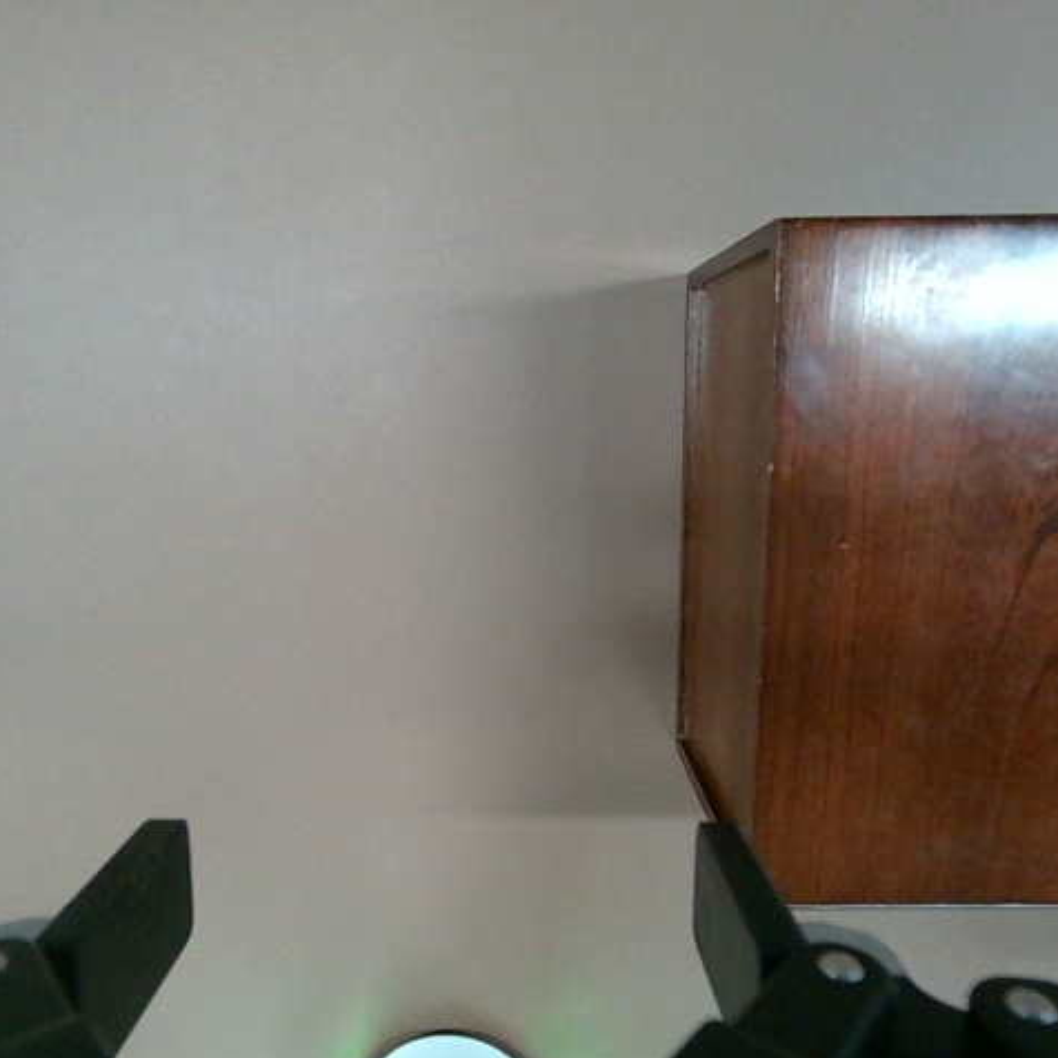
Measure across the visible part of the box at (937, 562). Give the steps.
Actual size ≈ 33.7 cm
Edge pixels: (937, 218), (937, 901)
Size in the image = 901 − 218 = 683 px
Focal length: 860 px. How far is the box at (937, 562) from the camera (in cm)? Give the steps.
Distance from the camera = focal length × actual size / size in the image = 860 × 33.7 / 683 = 42.4 cm
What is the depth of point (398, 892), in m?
0.678
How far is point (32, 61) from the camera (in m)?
0.576
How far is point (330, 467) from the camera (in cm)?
62.1
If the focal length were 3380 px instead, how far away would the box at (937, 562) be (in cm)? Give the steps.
Distance from the camera = focal length × actual size / size in the image = 3380 × 33.7 / 683 = 166.8 cm
